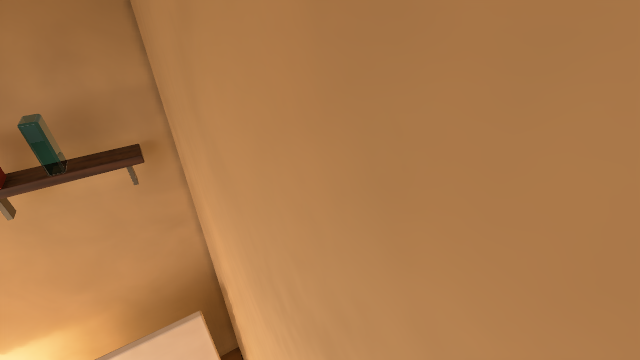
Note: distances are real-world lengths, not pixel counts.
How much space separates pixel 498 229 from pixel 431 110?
41 millimetres

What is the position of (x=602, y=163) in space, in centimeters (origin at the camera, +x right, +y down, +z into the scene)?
(5.9, -0.3, 6.4)

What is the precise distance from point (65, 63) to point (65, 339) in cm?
159.8

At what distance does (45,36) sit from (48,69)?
120 millimetres

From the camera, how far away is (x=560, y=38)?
0.06 meters

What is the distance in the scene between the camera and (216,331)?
2.49m

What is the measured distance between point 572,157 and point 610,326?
4.1 cm

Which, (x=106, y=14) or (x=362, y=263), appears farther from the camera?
(x=106, y=14)

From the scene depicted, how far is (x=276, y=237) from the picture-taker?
0.33 m

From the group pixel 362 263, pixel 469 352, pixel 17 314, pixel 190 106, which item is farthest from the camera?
pixel 17 314

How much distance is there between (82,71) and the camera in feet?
4.07

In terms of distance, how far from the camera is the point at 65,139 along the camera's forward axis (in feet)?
4.34

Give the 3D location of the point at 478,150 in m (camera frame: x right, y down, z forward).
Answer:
(0.045, -0.008, 0.088)

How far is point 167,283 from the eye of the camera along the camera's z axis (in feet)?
6.53

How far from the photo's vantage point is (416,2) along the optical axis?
91 mm

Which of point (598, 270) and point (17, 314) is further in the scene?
point (17, 314)

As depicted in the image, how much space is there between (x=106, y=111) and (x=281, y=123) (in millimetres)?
1481

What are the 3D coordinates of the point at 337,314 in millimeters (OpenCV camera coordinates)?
(13, 102, 233)

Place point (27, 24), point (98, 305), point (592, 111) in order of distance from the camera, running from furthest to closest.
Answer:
point (98, 305) > point (27, 24) > point (592, 111)

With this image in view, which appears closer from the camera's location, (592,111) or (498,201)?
(592,111)

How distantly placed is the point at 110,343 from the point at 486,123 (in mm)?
2599

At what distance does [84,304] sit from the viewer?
175.5 centimetres

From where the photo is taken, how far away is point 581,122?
65mm
